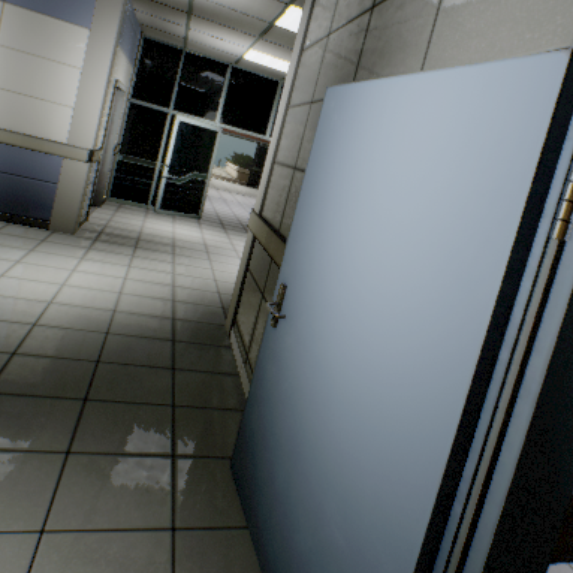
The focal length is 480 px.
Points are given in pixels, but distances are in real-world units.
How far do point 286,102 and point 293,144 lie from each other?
0.62 meters

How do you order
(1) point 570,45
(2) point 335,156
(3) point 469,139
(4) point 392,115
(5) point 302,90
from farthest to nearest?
(5) point 302,90
(2) point 335,156
(4) point 392,115
(3) point 469,139
(1) point 570,45

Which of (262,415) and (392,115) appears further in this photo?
(262,415)

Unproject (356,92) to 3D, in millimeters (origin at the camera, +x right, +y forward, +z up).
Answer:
(297, 1900, 821)

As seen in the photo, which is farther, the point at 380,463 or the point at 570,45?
the point at 380,463

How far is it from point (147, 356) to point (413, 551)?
2857 millimetres

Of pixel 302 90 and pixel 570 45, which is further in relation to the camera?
pixel 302 90

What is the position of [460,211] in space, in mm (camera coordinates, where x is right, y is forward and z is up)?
(465, 1218, 202)

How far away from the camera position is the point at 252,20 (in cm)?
585

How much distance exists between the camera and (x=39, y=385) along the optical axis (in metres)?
3.13

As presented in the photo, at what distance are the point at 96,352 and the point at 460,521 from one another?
119 inches

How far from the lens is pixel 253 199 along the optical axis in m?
17.4

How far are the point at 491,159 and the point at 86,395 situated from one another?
2786 millimetres

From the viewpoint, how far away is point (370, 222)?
1.66m

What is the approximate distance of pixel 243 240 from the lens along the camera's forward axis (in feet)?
30.3

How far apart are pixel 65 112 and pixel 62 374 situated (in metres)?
4.24

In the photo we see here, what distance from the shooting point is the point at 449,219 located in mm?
1255

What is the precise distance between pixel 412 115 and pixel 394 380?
841mm

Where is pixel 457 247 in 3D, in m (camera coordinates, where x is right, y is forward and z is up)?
(0.45, 1.22, 0.11)

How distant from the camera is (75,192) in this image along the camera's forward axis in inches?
256

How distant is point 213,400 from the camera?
3.39m

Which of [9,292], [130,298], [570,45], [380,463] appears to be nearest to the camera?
[570,45]

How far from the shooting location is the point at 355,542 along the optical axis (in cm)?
151
